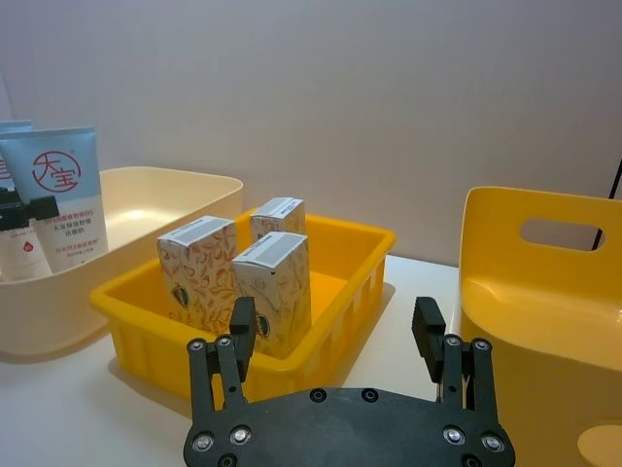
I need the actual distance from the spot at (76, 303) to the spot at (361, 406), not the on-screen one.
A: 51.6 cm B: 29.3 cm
B: 29.3 cm
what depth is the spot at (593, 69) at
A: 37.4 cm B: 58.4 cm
A: 37.4 cm
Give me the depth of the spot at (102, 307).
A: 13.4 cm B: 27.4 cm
B: 27.4 cm
